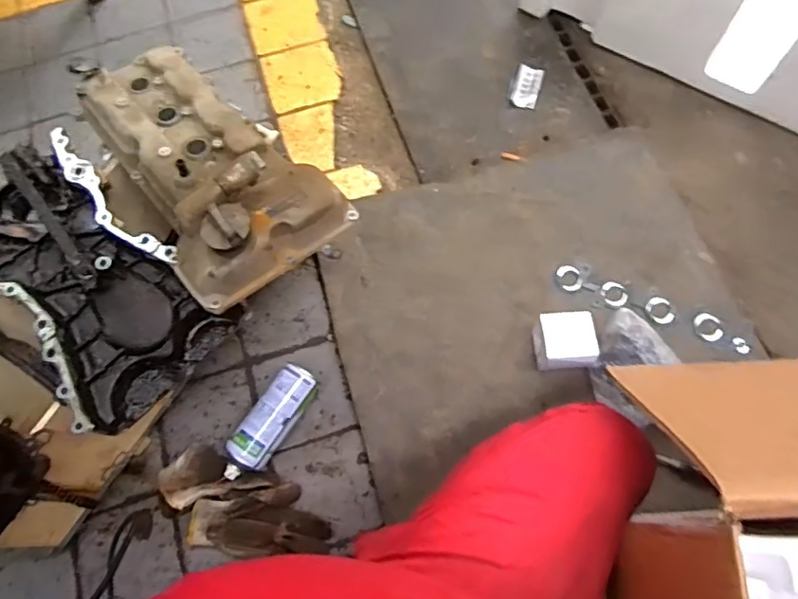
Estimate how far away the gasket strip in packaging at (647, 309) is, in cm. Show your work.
Edge pixels: (553, 272), (752, 347)
Actual size ~ 34.4 cm
Size in the image = sqrt((752 - 553)**2 + (347 - 272)**2) = 213 px
Focal length ~ 580 px
Depth = focal length * actual size / size in the image = 580 * 34.4 / 213 = 93.7 cm
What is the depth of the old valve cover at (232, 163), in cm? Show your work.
Edge pixels: (76, 65), (291, 269)
Actual size ~ 37.2 cm
Size in the image = sqrt((291 - 76)**2 + (269 - 65)**2) = 296 px
Depth = focal length * actual size / size in the image = 580 * 37.2 / 296 = 72.9 cm
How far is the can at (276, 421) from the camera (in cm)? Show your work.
Edge pixels: (305, 369), (228, 479)
Actual size ~ 20.3 cm
Size in the image = sqrt((305 - 228)**2 + (479 - 369)**2) = 134 px
Depth = focal length * actual size / size in the image = 580 * 20.3 / 134 = 87.9 cm
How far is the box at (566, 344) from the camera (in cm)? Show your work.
Edge pixels: (532, 341), (598, 341)
Actual size ~ 10.2 cm
Size in the image = 598 - 532 = 66 px
Depth = focal length * actual size / size in the image = 580 * 10.2 / 66 = 89.6 cm
